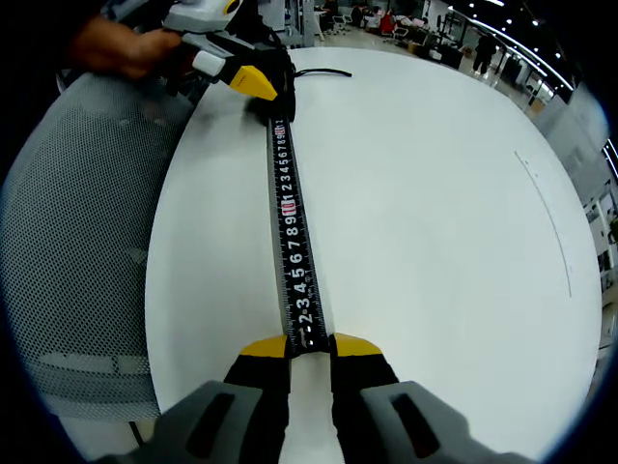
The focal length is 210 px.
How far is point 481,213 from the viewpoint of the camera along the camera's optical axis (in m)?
0.168

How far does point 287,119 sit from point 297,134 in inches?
0.91

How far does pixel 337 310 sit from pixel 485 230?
0.584 ft

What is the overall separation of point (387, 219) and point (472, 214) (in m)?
0.107

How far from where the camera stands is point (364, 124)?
8.52 inches

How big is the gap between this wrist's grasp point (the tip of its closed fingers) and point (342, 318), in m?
0.020

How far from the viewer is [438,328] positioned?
0.128 meters

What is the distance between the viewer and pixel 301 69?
0.299 m

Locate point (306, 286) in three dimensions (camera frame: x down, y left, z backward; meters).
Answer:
(0.031, 0.004, -0.129)

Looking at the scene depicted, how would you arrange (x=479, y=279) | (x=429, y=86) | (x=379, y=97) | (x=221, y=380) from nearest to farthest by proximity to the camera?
(x=221, y=380), (x=479, y=279), (x=379, y=97), (x=429, y=86)

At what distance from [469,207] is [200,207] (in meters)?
0.276

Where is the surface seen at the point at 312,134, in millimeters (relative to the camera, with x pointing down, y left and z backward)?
(-116, 0, -207)

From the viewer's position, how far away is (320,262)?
151mm

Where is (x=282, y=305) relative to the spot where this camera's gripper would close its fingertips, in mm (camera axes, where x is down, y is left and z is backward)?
(-14, 25, -13)

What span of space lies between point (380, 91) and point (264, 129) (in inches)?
8.20

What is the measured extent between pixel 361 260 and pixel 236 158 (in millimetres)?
163

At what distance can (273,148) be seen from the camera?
0.183 meters

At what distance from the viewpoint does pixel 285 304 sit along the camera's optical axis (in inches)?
4.88

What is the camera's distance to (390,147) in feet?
0.656

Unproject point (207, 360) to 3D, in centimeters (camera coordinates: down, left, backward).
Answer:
(9.3, 8.1, -12.1)

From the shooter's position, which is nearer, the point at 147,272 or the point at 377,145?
the point at 147,272

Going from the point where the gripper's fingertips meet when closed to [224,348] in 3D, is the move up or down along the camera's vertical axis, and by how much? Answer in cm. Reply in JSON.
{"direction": "down", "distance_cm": 2.0}

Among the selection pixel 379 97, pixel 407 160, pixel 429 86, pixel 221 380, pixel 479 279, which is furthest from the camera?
pixel 429 86

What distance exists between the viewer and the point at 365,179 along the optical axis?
0.181 m

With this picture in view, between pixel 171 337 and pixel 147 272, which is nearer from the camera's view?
pixel 171 337

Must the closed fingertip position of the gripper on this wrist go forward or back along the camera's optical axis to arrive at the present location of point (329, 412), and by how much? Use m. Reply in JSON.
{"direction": "back", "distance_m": 0.019}
